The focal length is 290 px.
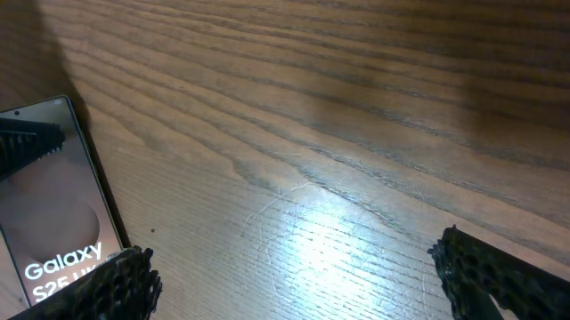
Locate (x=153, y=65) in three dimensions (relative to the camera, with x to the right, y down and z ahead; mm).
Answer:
(-89, -65, 200)

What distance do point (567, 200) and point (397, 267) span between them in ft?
0.255

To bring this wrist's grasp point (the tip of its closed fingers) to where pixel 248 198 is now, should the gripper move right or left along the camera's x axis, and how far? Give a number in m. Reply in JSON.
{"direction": "left", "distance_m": 0.021}

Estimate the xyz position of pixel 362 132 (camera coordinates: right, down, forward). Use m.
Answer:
(0.042, -0.013, 0.149)

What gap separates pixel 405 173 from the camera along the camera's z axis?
144 millimetres

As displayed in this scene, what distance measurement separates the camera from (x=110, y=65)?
0.217 m

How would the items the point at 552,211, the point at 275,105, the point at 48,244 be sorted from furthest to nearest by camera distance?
1. the point at 48,244
2. the point at 275,105
3. the point at 552,211

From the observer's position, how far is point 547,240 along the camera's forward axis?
0.407 ft

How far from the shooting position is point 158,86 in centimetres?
20.1

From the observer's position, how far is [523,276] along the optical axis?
6.5 centimetres

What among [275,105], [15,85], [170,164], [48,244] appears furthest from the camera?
[15,85]

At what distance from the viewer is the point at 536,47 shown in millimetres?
115

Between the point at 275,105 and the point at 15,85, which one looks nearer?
the point at 275,105

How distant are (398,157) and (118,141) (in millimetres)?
205

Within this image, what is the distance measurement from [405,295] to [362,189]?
61 mm

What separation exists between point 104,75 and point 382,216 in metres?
0.224

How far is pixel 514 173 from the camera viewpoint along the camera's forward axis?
0.125 m

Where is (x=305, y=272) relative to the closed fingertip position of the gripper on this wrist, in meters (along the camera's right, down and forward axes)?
(0.015, 0.035, 0.081)

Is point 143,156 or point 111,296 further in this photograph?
point 143,156

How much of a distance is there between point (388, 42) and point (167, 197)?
0.178 metres

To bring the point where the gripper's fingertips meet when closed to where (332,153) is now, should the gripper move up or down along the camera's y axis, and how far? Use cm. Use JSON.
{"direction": "up", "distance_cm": 3.8}

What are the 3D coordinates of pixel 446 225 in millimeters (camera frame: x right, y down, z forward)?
(80, 32, 140)

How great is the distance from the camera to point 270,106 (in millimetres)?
168

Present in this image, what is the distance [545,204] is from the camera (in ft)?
0.401

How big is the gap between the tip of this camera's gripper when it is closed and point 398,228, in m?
0.081

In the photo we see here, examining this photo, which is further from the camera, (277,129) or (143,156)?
(143,156)

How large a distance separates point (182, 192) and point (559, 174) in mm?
208
